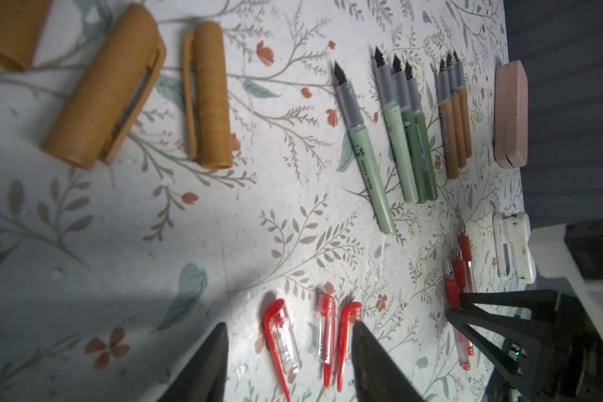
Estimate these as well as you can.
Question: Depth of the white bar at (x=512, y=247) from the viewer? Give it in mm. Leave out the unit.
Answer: 352

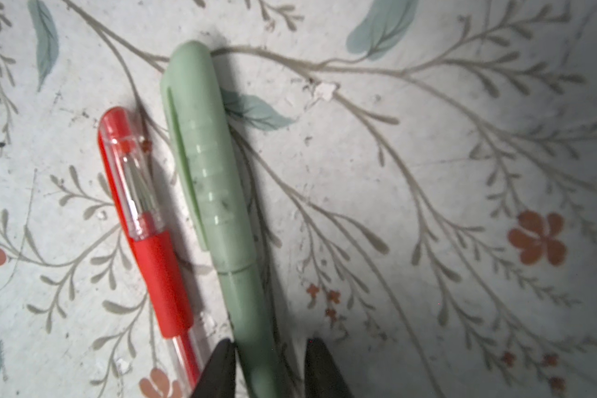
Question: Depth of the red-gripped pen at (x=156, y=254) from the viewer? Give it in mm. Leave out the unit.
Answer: 92

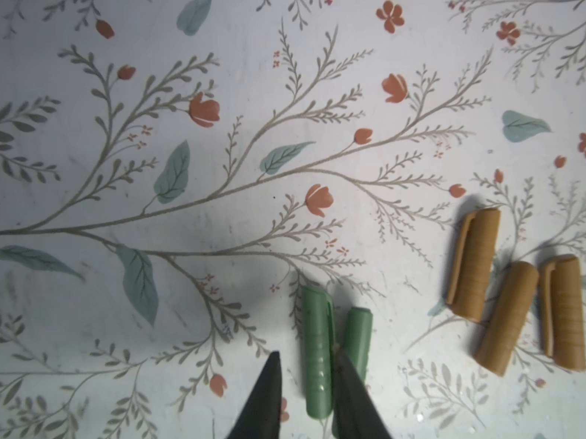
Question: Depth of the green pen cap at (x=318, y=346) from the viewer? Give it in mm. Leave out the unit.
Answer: 119

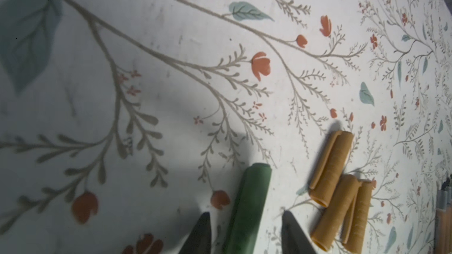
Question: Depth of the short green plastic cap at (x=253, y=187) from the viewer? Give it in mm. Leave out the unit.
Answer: 102

